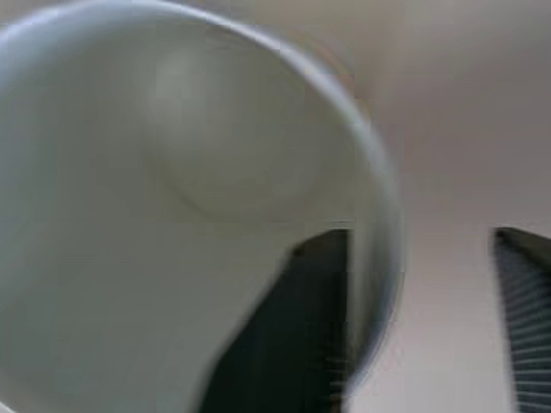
The spot at pixel (446, 22) appears at a camera distance of 14.0 centimeters.
As the crow flies, the spot at pixel (511, 237) to the spot at pixel (171, 87) is 9.6 centimeters.
Measured from the camera, the spot at pixel (347, 359) is 8.2 centimeters away.
